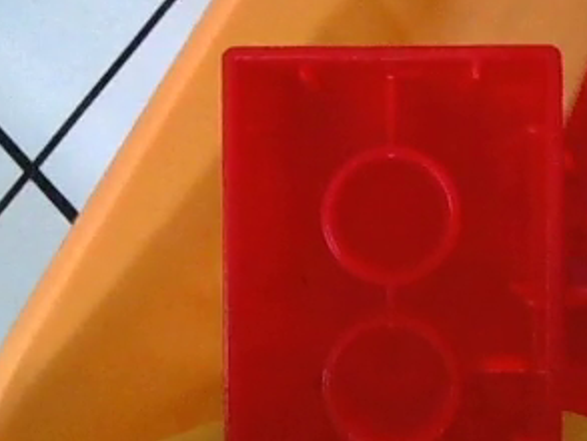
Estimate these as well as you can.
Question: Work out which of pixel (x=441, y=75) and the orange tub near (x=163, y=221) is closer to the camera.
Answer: pixel (x=441, y=75)

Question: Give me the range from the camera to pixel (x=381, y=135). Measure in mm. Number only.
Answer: 69

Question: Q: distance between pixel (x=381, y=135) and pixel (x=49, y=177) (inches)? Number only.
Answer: 7.8

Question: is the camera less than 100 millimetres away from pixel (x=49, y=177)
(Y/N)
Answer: N

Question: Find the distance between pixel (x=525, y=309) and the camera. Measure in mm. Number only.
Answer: 68

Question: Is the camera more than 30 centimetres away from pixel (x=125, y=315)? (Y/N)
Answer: N

